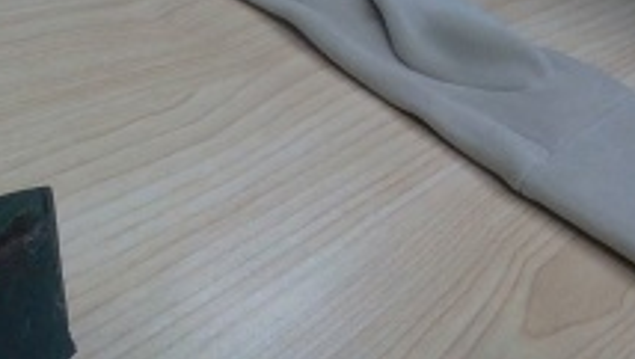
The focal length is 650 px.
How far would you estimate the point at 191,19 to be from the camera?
0.258m

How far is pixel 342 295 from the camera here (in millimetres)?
167

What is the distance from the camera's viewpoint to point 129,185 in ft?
0.602

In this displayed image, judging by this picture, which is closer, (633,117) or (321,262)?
(321,262)

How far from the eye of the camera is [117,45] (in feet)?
0.770

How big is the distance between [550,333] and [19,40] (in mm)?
198

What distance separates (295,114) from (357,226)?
55 mm

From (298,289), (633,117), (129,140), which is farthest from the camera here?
(633,117)

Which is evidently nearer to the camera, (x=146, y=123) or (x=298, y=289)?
(x=298, y=289)

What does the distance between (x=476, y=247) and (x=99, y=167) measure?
112mm

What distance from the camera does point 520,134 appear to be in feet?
0.753

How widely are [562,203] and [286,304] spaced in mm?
99

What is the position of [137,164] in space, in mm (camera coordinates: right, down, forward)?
(-53, -4, 190)

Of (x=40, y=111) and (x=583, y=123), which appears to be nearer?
(x=40, y=111)

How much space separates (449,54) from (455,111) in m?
0.031

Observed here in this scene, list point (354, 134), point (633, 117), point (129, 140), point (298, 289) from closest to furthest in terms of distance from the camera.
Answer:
point (298, 289) < point (129, 140) < point (354, 134) < point (633, 117)

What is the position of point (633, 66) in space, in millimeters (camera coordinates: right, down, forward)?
(143, -51, 294)

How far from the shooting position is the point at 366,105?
235 millimetres

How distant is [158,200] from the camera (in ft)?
0.594

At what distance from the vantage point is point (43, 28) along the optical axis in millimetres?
235

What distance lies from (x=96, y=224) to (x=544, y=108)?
0.551 feet

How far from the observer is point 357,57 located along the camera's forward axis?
249mm

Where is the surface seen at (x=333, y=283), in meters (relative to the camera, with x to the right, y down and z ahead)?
(0.004, 0.027, 0.170)
